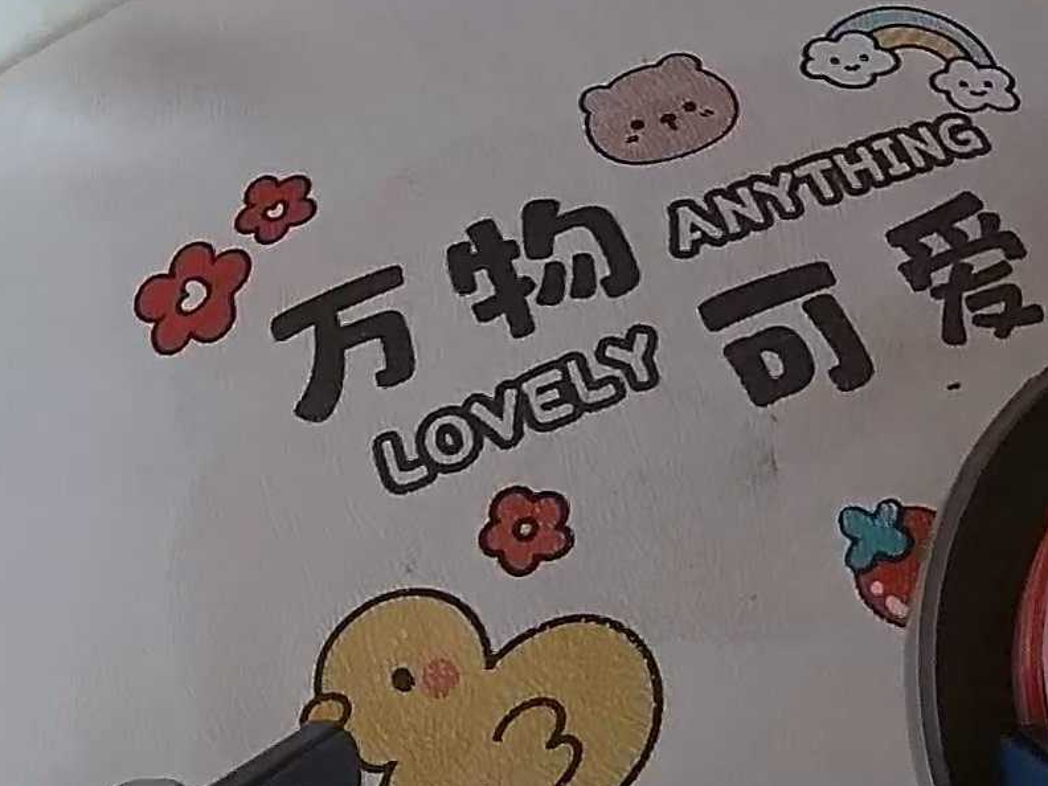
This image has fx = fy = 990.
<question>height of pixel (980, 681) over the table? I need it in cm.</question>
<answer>~5.4 centimeters</answer>
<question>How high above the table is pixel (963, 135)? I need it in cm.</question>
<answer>~0.0 centimeters</answer>
